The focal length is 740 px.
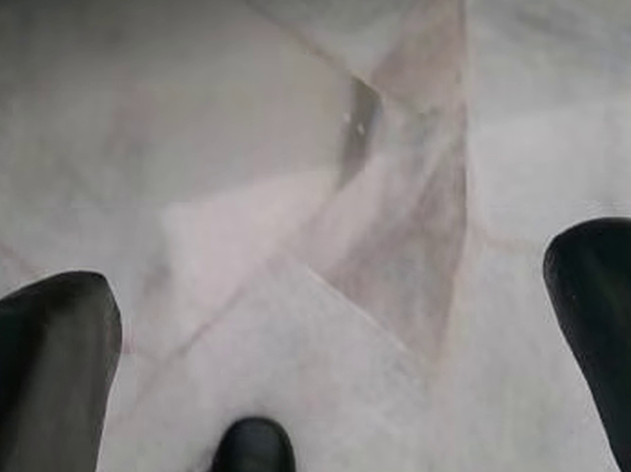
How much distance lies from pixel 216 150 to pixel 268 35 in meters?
0.121

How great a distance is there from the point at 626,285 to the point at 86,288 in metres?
0.064

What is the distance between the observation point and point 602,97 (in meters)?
0.685

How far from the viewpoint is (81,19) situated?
71.7 centimetres

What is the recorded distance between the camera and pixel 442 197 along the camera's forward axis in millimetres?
666

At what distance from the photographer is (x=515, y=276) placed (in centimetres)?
65.0

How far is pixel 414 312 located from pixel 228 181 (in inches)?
8.08

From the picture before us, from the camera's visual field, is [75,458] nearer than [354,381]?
Yes

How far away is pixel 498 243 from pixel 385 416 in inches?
7.09

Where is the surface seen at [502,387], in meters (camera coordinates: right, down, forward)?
(0.158, 0.129, 0.632)

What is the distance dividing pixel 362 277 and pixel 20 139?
1.147ft

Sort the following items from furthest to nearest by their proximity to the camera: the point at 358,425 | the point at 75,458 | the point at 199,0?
the point at 199,0 → the point at 358,425 → the point at 75,458

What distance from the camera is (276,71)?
0.694 m

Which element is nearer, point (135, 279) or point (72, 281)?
point (72, 281)

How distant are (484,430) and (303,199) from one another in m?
0.255

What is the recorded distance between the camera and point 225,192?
674 mm

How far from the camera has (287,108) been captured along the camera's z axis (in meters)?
0.687

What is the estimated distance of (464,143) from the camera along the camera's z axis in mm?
676

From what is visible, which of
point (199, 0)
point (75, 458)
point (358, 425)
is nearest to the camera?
point (75, 458)

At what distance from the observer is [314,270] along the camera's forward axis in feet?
2.151

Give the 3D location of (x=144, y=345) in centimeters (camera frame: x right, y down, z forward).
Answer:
(-15.5, 9.8, 64.8)

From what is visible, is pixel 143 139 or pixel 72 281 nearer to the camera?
pixel 72 281

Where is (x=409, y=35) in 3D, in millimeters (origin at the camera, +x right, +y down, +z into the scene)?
(84, -184, 697)
